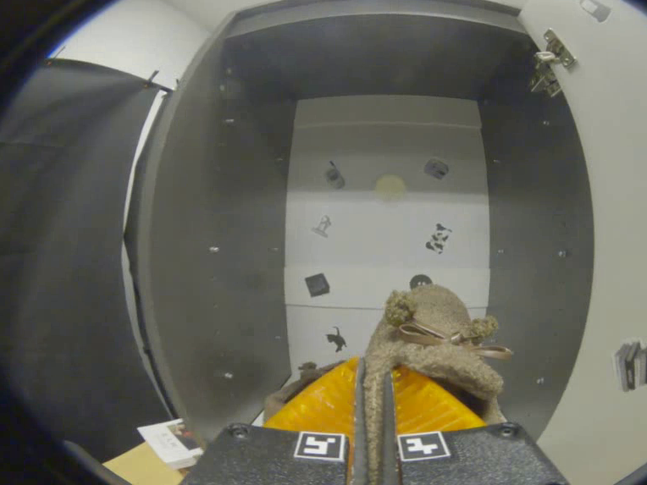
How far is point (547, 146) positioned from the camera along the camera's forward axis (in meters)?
0.198

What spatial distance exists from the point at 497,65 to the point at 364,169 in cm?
29.9

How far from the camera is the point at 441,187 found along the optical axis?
423 mm

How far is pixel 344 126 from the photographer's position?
0.470 meters

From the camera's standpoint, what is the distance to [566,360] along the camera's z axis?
0.501 ft

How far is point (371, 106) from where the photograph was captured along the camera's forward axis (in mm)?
462

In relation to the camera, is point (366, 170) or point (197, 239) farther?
point (366, 170)

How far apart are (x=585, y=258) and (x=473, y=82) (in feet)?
1.210

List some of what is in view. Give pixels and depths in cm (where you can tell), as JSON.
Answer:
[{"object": "open shoe cabinet", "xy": [218, 223], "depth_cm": 28.9}, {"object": "black cloth wall", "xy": [58, 265]}, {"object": "white back panel", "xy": [386, 231], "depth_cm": 43.6}, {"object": "fuzzy tan shoe", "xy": [443, 341]}, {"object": "small printed card", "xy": [172, 441]}]

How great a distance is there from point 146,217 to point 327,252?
1.000 feet

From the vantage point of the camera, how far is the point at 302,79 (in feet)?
1.261

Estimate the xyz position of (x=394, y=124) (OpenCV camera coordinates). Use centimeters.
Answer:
(11.8, -24.7, 45.0)

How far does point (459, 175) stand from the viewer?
0.417 meters

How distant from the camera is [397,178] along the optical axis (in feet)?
1.447

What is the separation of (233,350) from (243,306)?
65 millimetres

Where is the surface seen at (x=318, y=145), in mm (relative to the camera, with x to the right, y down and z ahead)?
(-14, -202, 477)

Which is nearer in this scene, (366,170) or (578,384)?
(578,384)

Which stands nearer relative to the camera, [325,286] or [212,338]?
[212,338]
